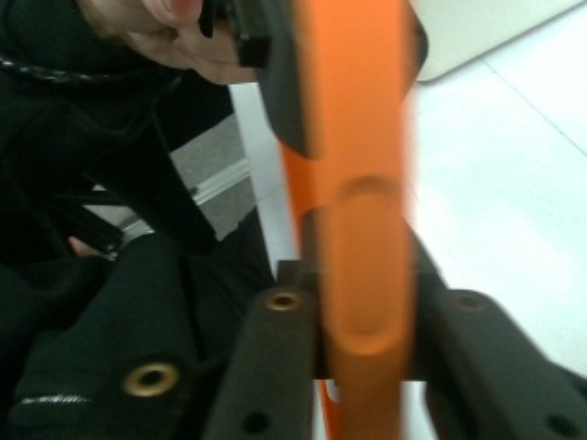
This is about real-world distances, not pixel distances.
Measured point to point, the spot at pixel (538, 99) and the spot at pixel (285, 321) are 26cm apart.
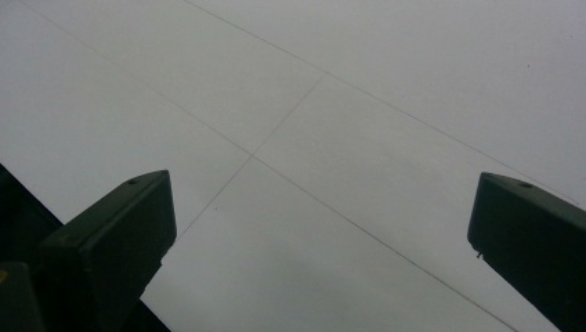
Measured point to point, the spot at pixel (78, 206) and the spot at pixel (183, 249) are 8cm apart.
